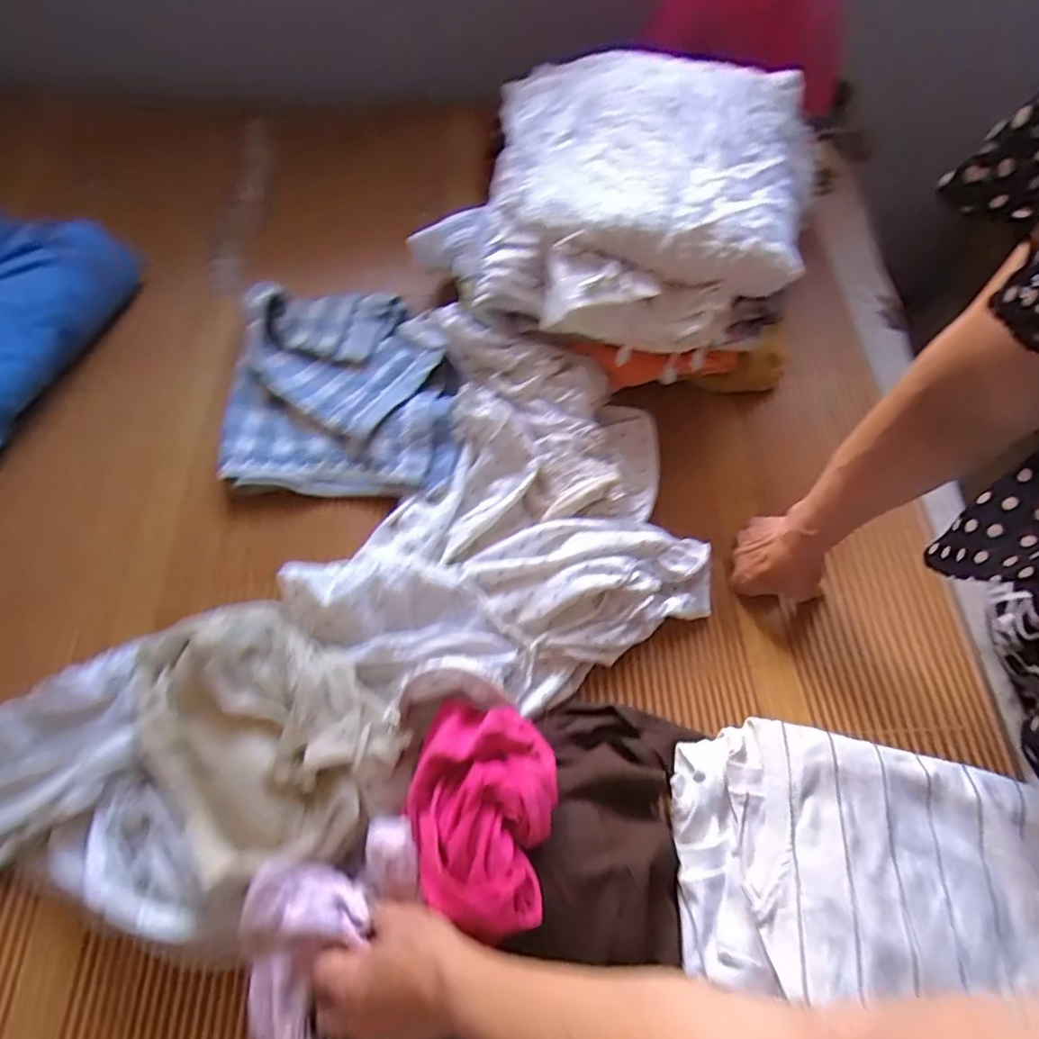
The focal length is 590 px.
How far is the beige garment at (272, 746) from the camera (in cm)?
46.2
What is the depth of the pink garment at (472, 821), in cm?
42.6
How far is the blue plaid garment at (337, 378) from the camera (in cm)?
65.1
